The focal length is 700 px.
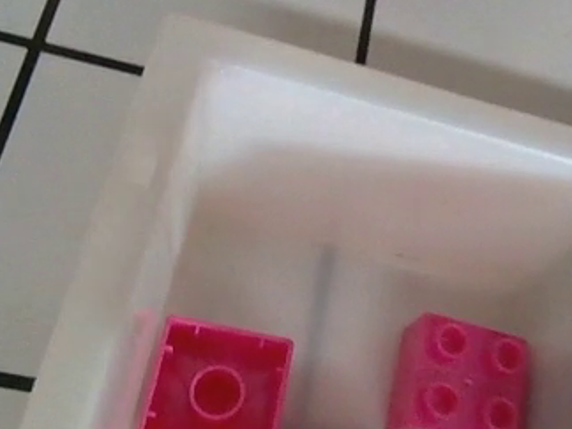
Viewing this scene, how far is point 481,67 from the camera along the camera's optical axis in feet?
0.811

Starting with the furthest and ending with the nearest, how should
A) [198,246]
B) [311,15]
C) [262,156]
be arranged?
[311,15], [198,246], [262,156]

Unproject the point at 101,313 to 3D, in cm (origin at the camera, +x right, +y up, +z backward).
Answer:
(-3.1, -1.7, -12.1)

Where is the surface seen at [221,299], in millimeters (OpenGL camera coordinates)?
(-18, -24, -200)

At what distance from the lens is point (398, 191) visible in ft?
0.548

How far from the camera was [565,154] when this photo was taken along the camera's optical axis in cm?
14.5

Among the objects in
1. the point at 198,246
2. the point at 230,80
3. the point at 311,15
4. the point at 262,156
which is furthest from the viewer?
the point at 311,15

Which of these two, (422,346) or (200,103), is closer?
(200,103)

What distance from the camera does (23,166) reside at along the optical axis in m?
0.211

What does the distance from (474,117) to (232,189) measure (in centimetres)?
6.9

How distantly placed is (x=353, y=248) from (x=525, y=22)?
0.395 feet

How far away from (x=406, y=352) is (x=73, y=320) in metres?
0.100

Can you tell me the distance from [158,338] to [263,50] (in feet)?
0.267

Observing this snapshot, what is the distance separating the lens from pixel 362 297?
0.205 metres

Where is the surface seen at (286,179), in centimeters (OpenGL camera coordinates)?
(0.1, 0.9, -17.5)

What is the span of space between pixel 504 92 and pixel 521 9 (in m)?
0.040

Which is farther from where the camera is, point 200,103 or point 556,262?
point 556,262

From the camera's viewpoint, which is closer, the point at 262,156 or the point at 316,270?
the point at 262,156

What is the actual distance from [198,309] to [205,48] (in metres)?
0.082

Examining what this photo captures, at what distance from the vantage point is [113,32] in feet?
0.760

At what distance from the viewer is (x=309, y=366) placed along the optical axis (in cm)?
19.6

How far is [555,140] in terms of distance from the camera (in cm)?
14.5

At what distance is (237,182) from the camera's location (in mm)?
182
